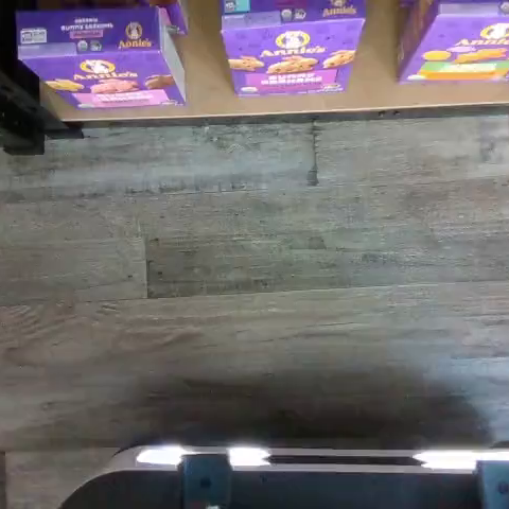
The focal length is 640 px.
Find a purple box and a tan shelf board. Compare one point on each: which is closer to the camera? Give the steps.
Purple box: pixel (287, 47), depth: about 66.1 cm
Tan shelf board: pixel (374, 90), depth: about 81.2 cm
Comparison: 66.1 < 81.2
Answer: purple box
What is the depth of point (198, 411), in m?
0.86
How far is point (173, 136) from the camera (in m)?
0.89
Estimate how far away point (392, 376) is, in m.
0.85
